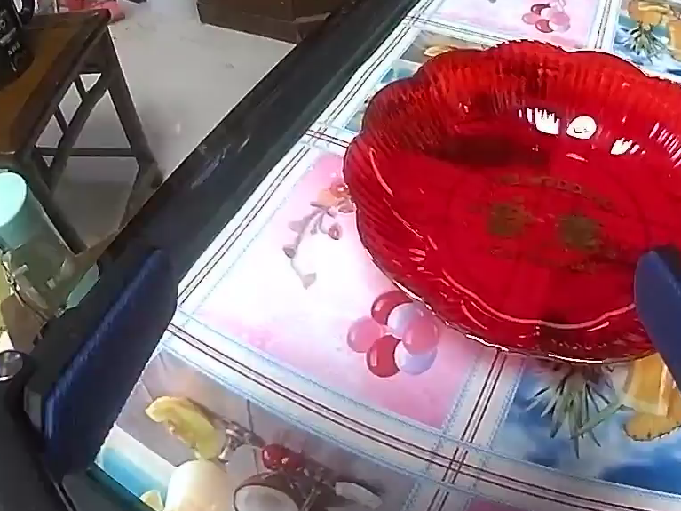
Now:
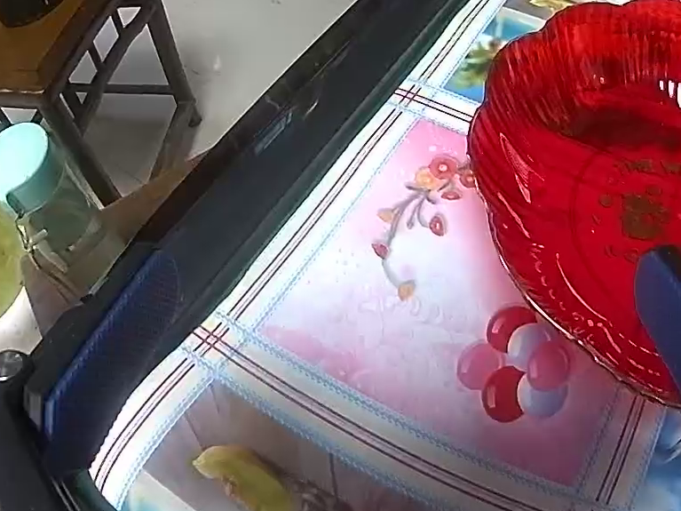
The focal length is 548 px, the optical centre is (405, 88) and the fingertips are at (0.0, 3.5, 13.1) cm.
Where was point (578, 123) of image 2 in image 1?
[452, 148]
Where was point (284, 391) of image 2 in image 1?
[215, 356]
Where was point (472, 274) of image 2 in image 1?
[360, 267]
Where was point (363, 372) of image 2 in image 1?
[275, 342]
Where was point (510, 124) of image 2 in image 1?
[390, 153]
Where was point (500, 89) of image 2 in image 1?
[379, 126]
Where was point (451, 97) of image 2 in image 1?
[350, 134]
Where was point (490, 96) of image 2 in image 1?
[368, 132]
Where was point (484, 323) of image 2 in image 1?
[369, 304]
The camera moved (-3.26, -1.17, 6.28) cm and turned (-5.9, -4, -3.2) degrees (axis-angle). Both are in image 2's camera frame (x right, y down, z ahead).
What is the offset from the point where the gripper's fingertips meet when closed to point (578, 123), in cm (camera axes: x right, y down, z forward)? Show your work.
In image 1: (452, 148)
Lens distortion: too large to triangulate
Estimated depth ≈ 24.8 cm
Right of the camera ≈ 8.1 cm
Down from the camera ≈ 1.6 cm
Offset = (right, down, depth) - fingertips = (8.1, 1.6, 24.8) - (0.0, 3.5, 13.1) = (8.1, -1.9, 11.7) cm
Would the fingertips close on that exact spot? no
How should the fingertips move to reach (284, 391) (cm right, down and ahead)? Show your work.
In image 1: (215, 356)
Lens distortion: noticeable, but triangulation still works here
Corrected for the turn = (215, 356) rotated by (5.9, 4, 3.2) degrees = (252, 275)
Shift in y = 275 - 391 = -116 px
Pixels from centre = 275 - 88 = 187 px
Depth = (focal length * move down - pixels from centre * move ahead) / shift = (548 * (-1.17) - 187 * 6.28) / (-116) = (-641.16 - 1174.36) / (-116) = -1815.52 / (-116) = 15.7 cm
Right of the camera ≈ -4.0 cm
Down from the camera ≈ 10.0 cm
Offset = (right, down, depth) - fingertips = (-4.0, 10.0, 15.7) - (0.0, 3.5, 13.1) = (-4.0, 6.5, 2.6) cm
Would the fingertips close on that exact spot? no
